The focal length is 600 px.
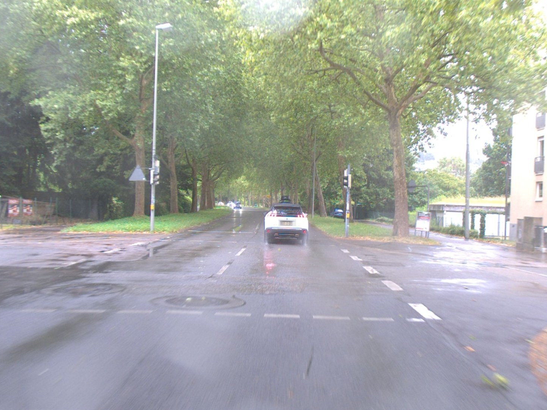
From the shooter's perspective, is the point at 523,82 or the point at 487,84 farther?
the point at 487,84

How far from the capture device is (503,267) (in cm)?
1745

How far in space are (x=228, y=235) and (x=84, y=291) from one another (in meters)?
17.8

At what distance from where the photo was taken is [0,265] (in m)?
14.4

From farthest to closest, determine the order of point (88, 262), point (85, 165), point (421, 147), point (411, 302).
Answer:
point (85, 165)
point (421, 147)
point (88, 262)
point (411, 302)

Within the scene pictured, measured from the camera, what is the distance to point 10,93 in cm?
3623

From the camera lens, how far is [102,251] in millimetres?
18731

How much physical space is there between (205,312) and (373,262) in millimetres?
9032

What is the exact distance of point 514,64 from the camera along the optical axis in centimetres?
2066

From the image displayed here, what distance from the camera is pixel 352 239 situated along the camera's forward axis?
91.7 feet

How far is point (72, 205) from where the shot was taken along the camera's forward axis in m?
50.0

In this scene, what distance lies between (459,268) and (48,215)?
105 ft

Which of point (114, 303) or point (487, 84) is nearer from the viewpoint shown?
point (114, 303)

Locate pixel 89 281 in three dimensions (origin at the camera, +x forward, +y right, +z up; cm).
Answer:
(1188, -356, -141)

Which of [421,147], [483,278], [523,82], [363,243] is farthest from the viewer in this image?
[421,147]

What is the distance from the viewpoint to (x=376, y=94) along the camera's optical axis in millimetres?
31268

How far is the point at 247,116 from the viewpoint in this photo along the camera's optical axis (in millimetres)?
51593

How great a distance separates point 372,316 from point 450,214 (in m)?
51.6

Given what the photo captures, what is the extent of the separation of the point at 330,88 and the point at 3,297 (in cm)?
3116

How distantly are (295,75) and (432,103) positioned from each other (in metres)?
9.33

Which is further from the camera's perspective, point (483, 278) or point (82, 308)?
point (483, 278)

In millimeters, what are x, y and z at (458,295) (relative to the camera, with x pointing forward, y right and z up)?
(10926, 3411, -1583)

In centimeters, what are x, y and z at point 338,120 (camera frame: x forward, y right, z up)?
(3858, 417, 521)
